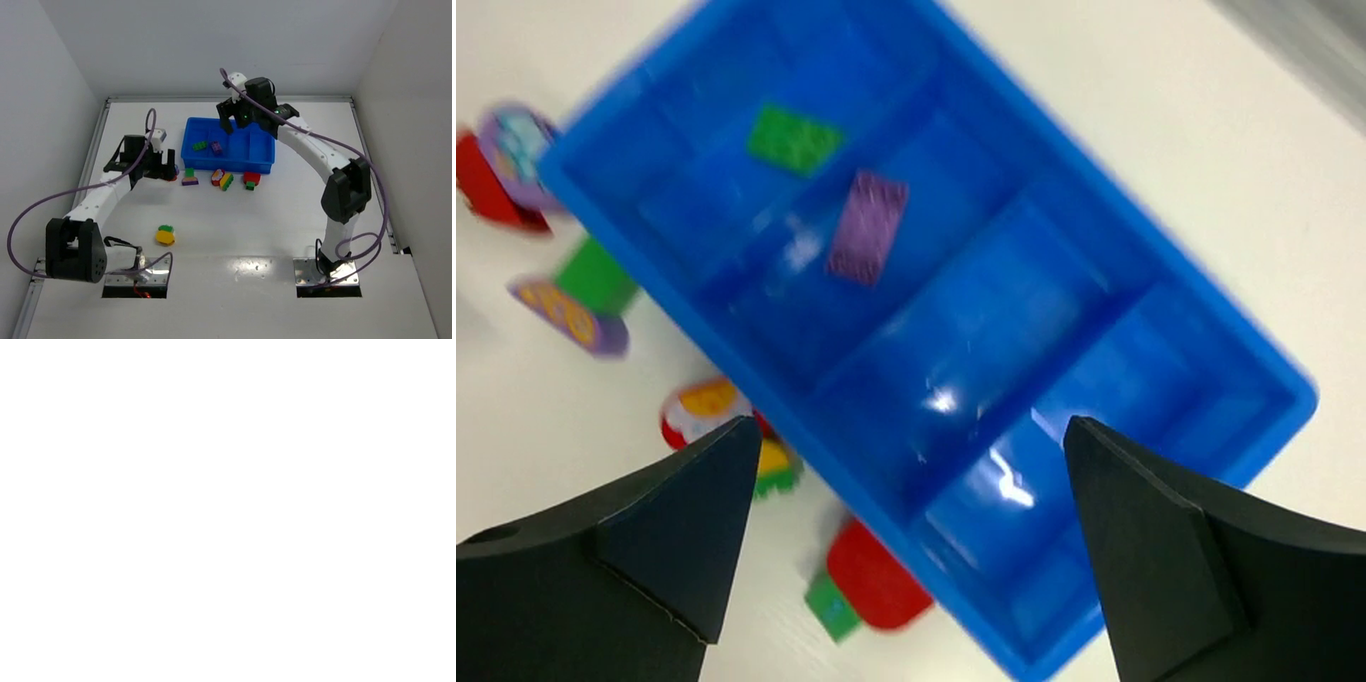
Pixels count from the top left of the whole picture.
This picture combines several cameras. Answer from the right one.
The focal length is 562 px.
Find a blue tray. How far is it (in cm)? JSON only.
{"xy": [1068, 327], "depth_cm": 34.4}
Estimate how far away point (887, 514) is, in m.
0.259
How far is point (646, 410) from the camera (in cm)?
34.0
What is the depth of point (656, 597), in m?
0.090
